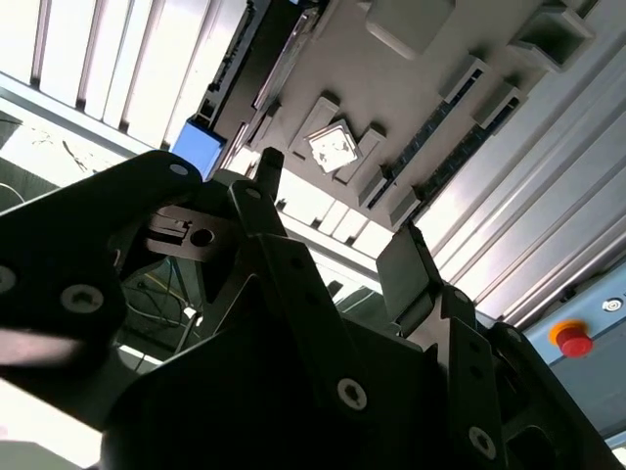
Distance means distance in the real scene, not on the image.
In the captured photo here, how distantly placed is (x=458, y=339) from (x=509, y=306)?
38.1 centimetres

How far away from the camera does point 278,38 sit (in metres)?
0.161

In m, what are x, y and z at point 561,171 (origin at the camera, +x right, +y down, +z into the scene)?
(0.223, -0.054, 0.342)

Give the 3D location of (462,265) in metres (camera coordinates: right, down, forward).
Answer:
(0.157, 0.034, 0.403)

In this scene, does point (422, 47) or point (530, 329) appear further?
point (530, 329)

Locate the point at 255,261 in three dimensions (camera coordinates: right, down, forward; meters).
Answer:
(-0.013, 0.007, 0.089)

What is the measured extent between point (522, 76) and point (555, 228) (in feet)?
0.511

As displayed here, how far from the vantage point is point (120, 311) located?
63mm

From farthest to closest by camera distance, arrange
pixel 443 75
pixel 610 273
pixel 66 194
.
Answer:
pixel 610 273 → pixel 443 75 → pixel 66 194

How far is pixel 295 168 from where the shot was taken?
34.9 cm

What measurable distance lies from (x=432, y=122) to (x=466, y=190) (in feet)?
0.278

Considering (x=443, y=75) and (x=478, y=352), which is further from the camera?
(x=443, y=75)

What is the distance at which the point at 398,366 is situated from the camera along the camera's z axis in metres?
0.088

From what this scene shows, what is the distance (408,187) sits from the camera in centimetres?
35.1

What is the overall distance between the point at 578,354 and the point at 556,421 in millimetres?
357

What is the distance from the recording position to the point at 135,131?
35.2 centimetres

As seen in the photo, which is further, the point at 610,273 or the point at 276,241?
the point at 610,273

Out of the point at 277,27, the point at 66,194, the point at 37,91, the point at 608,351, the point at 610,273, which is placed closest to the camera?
the point at 66,194

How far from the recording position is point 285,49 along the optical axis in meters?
0.165

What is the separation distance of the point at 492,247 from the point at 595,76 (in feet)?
0.549

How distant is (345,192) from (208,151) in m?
0.190

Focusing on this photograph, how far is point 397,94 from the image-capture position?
31.0 centimetres

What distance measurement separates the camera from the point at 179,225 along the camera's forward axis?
0.350 ft
